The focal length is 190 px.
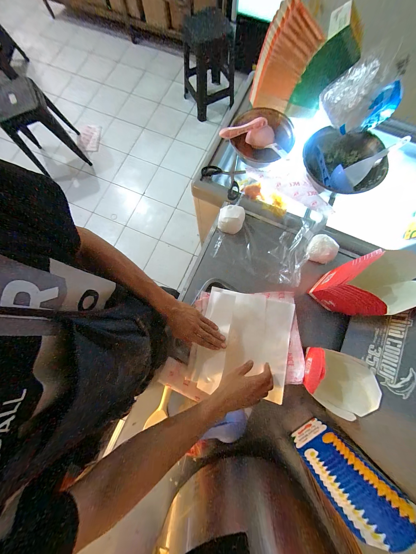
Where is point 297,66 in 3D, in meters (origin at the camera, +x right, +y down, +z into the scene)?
(0.326, -0.768, 0.677)

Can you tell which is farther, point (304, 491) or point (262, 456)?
point (262, 456)

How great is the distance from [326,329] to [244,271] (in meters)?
0.296

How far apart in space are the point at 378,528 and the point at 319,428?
0.199 m

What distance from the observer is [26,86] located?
4.387ft

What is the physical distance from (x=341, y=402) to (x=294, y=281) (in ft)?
1.010

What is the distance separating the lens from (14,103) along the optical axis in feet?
4.486

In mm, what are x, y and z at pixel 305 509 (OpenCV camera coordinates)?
(199, 477, 381)

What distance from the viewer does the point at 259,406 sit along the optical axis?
22.26 inches

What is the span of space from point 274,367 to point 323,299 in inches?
9.02

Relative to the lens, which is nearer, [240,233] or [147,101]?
[240,233]

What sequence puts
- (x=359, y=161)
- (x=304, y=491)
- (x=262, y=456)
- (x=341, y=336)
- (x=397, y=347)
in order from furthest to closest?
(x=359, y=161)
(x=341, y=336)
(x=262, y=456)
(x=304, y=491)
(x=397, y=347)

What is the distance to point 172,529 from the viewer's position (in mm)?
362

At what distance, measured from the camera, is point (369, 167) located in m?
0.580

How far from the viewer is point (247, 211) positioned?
61.6 cm

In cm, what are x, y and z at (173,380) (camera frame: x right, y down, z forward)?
(-9.4, 28.3, 50.5)

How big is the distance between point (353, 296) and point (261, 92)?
0.791m

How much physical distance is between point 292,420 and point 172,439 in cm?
38.0

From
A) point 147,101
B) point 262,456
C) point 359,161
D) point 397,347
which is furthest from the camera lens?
point 147,101

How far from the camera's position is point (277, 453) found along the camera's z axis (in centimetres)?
47.2

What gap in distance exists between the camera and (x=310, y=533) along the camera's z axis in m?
0.348

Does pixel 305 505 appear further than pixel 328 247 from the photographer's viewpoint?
No

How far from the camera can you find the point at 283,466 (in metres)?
0.448
